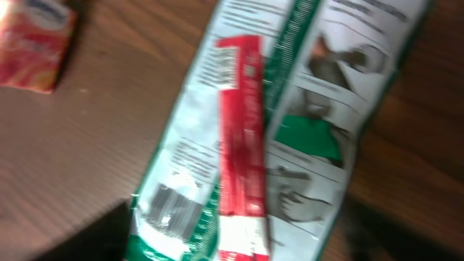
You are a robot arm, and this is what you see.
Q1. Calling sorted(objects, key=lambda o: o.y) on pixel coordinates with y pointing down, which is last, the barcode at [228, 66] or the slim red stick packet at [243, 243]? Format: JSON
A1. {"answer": "the slim red stick packet"}

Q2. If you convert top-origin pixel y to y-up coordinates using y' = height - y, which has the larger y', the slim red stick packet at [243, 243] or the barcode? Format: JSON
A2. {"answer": "the barcode"}

